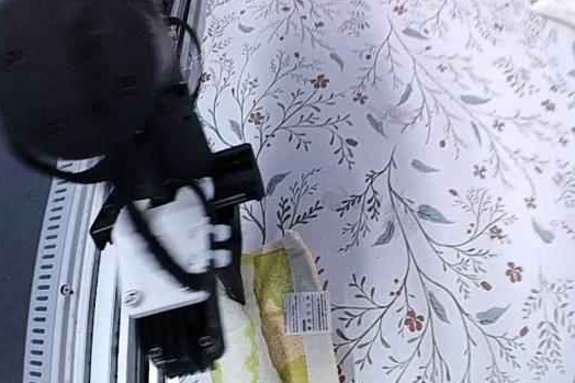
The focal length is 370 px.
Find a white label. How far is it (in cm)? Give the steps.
Pixel: (307, 308)
Edges: (285, 315), (330, 311)
Size in the image = sqrt((330 - 285)**2 + (315 - 311)**2) = 45 px
Actual size ~ 3.4 cm
Depth = focal length * actual size / size in the image = 370 * 3.4 / 45 = 28.0 cm
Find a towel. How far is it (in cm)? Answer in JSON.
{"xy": [270, 371], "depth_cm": 23.3}
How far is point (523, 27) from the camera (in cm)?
32.4
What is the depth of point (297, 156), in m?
0.326
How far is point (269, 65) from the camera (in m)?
0.374
